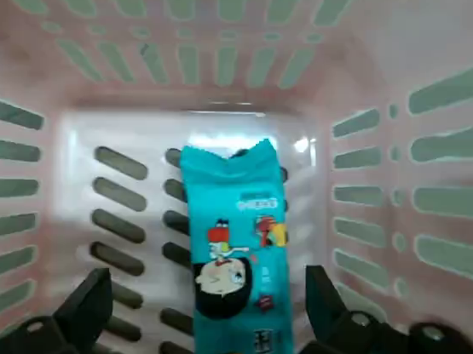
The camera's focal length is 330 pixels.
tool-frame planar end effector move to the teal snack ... Right by 15 mm; up by 15 mm
